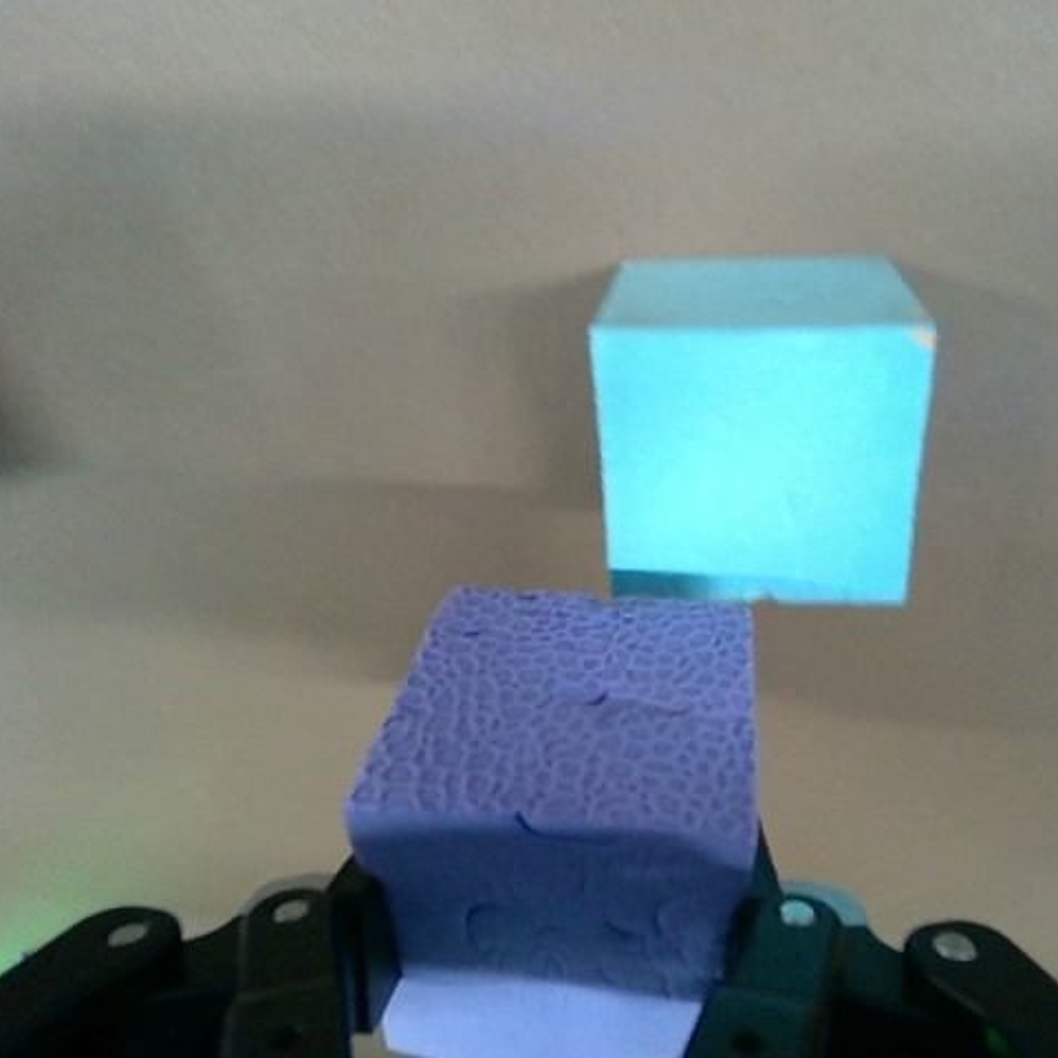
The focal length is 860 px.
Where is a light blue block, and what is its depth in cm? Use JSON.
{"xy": [763, 430], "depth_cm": 15.8}
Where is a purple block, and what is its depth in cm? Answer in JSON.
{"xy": [565, 805], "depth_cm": 11.6}
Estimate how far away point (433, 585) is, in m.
0.254
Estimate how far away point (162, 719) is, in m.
0.292
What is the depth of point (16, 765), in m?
0.311
